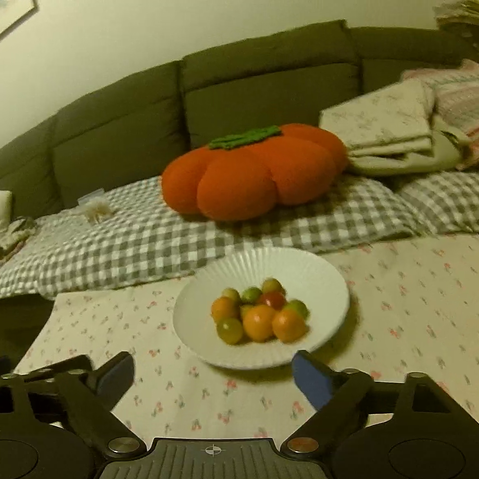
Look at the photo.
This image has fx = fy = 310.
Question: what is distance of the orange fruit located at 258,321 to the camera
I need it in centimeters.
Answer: 32.7 centimeters

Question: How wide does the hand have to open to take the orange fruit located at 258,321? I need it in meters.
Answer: 0.032 meters

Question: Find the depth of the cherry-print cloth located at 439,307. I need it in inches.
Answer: 11.8 inches

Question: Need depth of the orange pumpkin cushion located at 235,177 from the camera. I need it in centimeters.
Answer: 45.1 centimeters

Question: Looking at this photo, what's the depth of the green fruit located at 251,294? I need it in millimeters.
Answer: 388 millimeters

